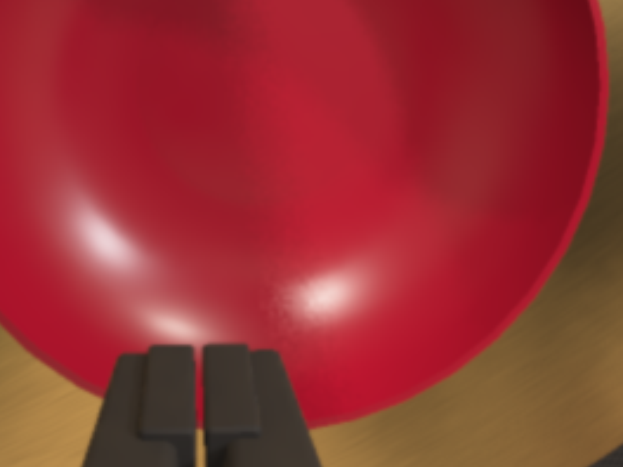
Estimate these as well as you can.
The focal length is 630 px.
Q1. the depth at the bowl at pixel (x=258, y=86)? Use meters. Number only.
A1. 0.175

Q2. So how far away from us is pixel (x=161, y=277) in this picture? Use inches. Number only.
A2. 7.0

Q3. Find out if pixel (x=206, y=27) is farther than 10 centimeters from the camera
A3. Yes

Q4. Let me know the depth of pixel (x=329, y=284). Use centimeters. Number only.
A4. 18.9

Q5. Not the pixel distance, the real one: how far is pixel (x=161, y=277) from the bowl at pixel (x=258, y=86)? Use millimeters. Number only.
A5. 61

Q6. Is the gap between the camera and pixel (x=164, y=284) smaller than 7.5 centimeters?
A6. No

